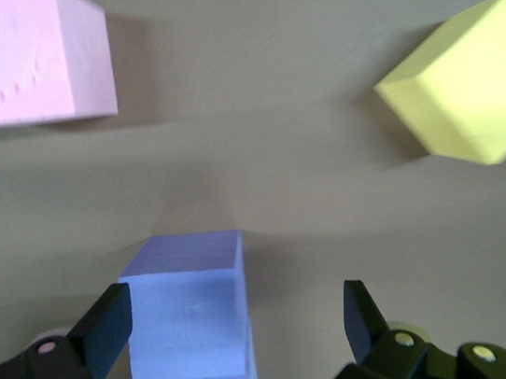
Prompt: To push the yellow cube at pixel column 474, row 77 closer to the pink cube at pixel column 31, row 52, which way in the camera image should the gripper shove it, right or left?
Response: Left

Prompt: Would lifting the pink cube at pixel column 31, row 52 straight up in the picture leave it on the left side of the image?
Response: Yes

Prompt: Sliding the purple cube at pixel column 189, row 310 straight sideways in the image until it meets the yellow cube at pixel column 474, row 77, which direction would it travel: right or left?
Response: Right

